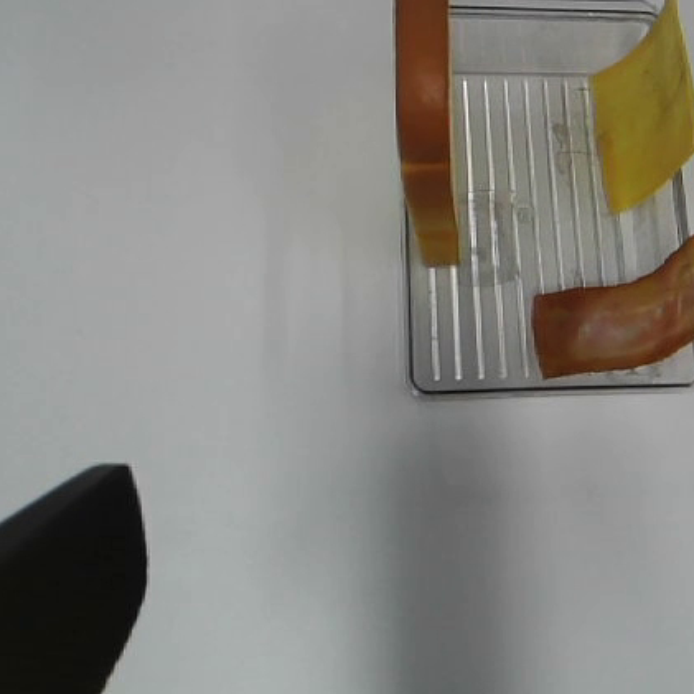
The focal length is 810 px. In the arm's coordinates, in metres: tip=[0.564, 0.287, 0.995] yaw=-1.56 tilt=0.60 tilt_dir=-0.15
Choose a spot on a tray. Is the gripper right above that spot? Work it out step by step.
Tray: pixel (539, 228)
Going straight down, the gripper lands at: (390, 500)
Offset right in the picture ≈ 0.073 m
Offset up in the picture ≈ 0.137 m
Picture right, in the arm's axes = (cos(yaw), sin(yaw)) = (cos(-1.56), sin(-1.56)) = (0.011, -1.000)
Picture up, in the arm's axes = (-sin(yaw), cos(yaw)) = (1.000, 0.011)
Move = offset right × picture right + offset up × picture up = 0.073 × (0.011, -1.000) + 0.137 × (1.000, 0.011) = (0.138, -0.071) m
Target = tip + move = (0.564, 0.287) + (0.138, -0.071) = (0.702, 0.216) m
Distance to move = √(0.138² + (-0.071)²) = 0.155 m
Lined up (within 0.02 m)? 0.155 ≥ 0.02, so no
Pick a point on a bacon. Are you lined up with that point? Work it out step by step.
Bacon: pixel (620, 327)
Going straight down, the gripper lands at: (390, 500)
Offset right in the picture ≈ 0.112 m
Offset up in the picture ≈ 0.085 m
Picture right, in the arm's axes = (cos(yaw), sin(yaw)) = (cos(-1.56), sin(-1.56)) = (0.011, -1.000)
Picture up, in the arm's axes = (-sin(yaw), cos(yaw)) = (1.000, 0.011)
Move = offset right × picture right + offset up × picture up = 0.112 × (0.011, -1.000) + 0.085 × (1.000, 0.011) = (0.086, -0.111) m
Target = tip + move = (0.564, 0.287) + (0.086, -0.111) = (0.650, 0.176) m
Distance to move = √(0.086² + (-0.111)²) = 0.140 m
Lined up (within 0.02 m)? 0.140 ≥ 0.02, so no
